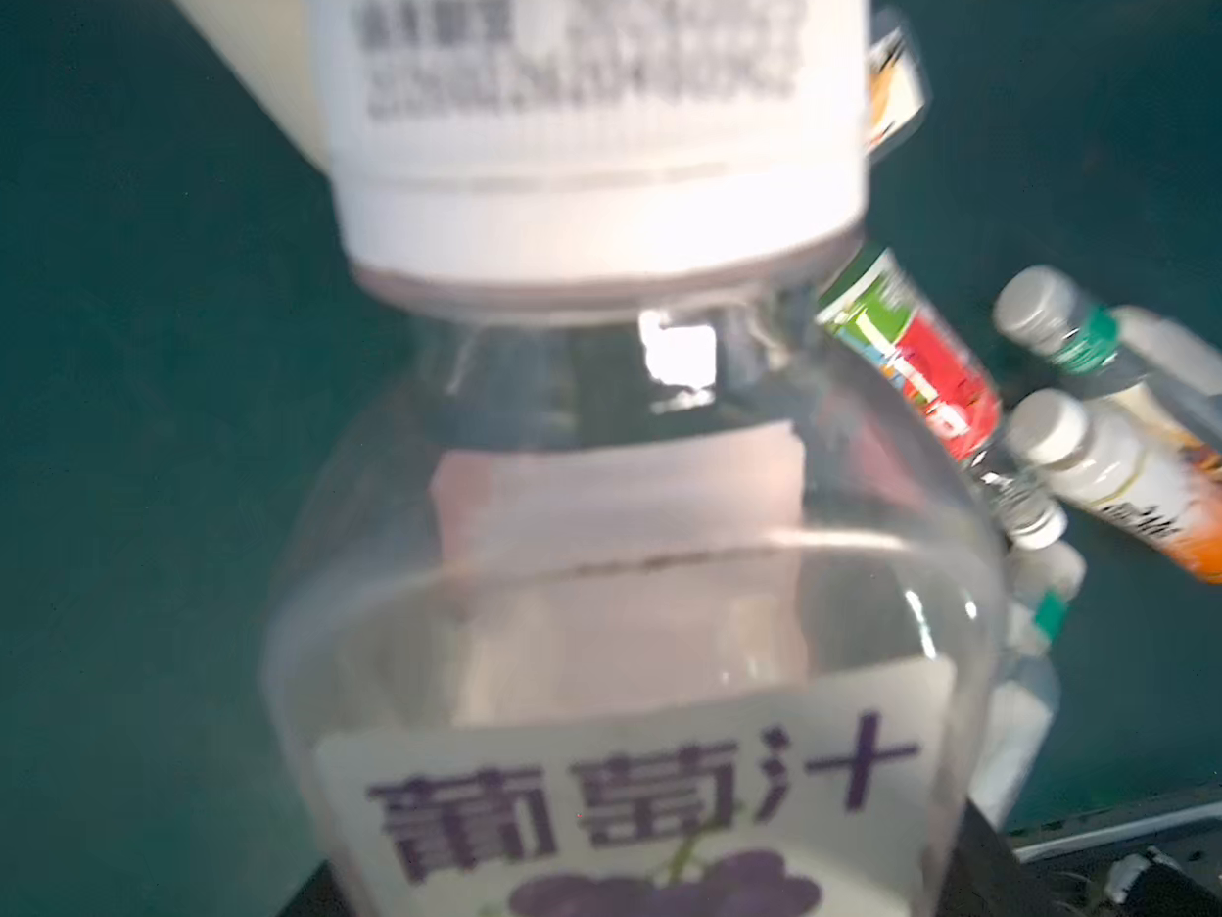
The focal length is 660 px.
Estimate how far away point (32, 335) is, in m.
0.272
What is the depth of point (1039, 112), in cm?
42.8
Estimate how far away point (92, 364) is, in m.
0.278
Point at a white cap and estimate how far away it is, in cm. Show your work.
Location: (1051, 420)
Opposite edges: (1018, 456), (1075, 399)
Apparent size = √((1075 − 1018)² + (456 − 399)²) = 81 px
Physical size ≈ 4.6 cm
Depth = focal length × physical size / apparent size = 660 × 4.6 / 81 = 37.5 cm
